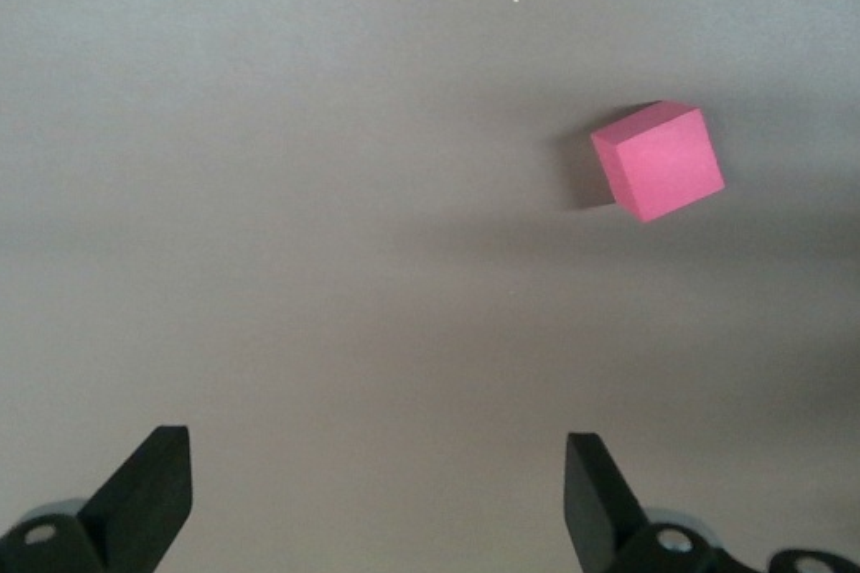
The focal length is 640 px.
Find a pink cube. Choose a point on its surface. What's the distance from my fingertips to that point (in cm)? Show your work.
Where the fingertips would meet: pixel (378, 467), depth ≈ 16.4 cm
Pink cube: pixel (656, 153), depth ≈ 42.2 cm
Ahead = object depth - fingertip depth = 42.2 - 16.4 = 25.8 cm
Right of the fingertips ≈ 16.8 cm
Down from the fingertips ≈ -11.0 cm
Straight-line distance = √(ahead² + right² + down²) = √(25.8² + 16.8² + (-11.0)²) = 32.7 cm
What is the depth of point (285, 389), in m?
0.535
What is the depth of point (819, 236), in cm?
50.1
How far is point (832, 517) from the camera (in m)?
0.574
